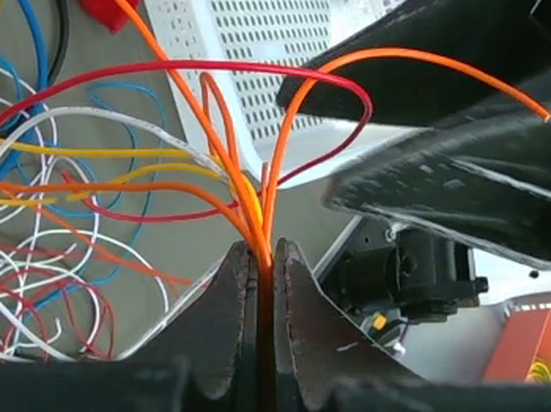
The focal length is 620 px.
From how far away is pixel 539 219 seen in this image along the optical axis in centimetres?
18.8

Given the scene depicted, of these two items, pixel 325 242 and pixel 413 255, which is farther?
pixel 325 242

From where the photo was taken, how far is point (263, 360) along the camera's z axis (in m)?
0.098

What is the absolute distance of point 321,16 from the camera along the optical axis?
692mm

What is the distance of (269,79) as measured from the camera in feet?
1.998

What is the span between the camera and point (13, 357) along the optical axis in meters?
0.384

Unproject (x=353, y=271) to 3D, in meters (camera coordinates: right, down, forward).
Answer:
(0.076, 0.064, 0.610)

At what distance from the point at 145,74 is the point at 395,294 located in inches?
11.76

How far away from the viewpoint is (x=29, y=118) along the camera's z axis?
0.404 meters

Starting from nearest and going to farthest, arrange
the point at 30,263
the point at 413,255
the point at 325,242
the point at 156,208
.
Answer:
the point at 30,263
the point at 156,208
the point at 413,255
the point at 325,242

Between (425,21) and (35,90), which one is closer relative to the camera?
(425,21)

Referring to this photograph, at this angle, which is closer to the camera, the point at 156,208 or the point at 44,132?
the point at 44,132

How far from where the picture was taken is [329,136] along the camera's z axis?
61.5cm

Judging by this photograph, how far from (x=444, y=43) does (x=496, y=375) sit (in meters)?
0.185

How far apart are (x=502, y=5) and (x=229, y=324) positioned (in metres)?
0.157

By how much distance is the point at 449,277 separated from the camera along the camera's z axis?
53.1 centimetres

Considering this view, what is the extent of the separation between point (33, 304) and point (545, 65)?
13.25 inches

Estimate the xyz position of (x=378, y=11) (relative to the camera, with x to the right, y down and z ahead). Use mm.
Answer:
(118, -222, 695)

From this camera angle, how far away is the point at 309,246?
61.5cm

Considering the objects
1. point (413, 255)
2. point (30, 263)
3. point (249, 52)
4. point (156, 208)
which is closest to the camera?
point (30, 263)

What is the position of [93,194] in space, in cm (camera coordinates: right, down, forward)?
(-13.4, -0.9, 45.0)

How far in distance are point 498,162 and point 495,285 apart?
378 millimetres

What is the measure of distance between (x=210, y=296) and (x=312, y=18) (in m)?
0.617
